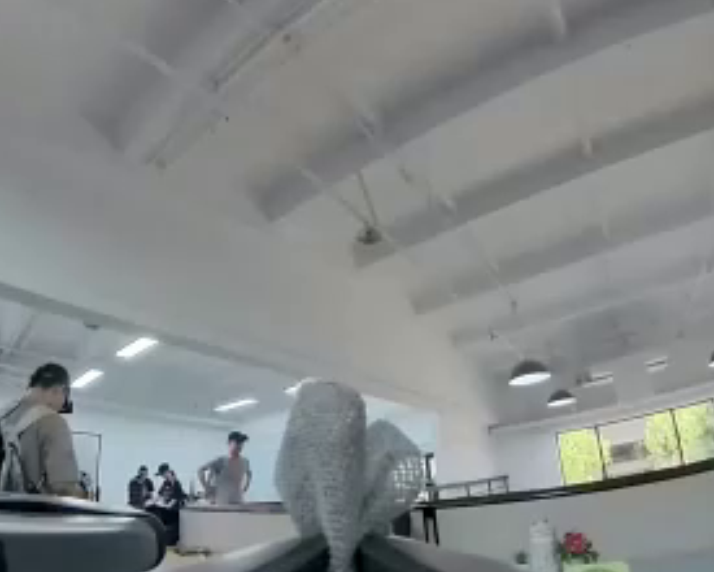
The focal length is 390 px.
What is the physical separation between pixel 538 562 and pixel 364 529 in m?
1.186

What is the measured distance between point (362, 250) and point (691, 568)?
13.386ft

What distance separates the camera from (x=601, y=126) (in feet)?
10.467

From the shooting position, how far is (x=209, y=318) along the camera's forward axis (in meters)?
2.874

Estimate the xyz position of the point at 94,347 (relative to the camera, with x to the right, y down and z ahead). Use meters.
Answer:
(-3.692, 0.781, 4.859)

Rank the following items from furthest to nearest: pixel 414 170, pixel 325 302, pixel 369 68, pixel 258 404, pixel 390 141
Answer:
pixel 258 404
pixel 325 302
pixel 414 170
pixel 390 141
pixel 369 68

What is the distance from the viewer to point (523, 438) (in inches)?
228.95

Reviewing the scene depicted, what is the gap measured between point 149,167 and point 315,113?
132.6 centimetres

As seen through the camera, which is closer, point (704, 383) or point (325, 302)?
point (325, 302)

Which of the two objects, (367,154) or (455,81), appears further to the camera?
(367,154)

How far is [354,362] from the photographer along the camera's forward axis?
4091 millimetres

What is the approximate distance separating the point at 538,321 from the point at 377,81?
14.486ft

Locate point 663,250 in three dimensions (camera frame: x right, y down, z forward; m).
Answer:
(4.074, -0.566, 4.496)

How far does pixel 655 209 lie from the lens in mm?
4093

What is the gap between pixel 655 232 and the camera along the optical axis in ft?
13.509

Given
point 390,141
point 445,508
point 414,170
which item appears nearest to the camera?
point 445,508

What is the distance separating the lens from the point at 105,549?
0.112 metres

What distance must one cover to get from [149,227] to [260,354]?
1330mm

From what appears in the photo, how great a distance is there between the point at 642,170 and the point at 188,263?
14.483 feet

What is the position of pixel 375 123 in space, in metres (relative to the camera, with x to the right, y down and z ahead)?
(0.139, -1.251, 2.945)

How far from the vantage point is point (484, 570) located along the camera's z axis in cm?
7.1

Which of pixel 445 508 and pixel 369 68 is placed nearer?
pixel 445 508

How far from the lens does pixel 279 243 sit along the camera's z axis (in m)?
3.726
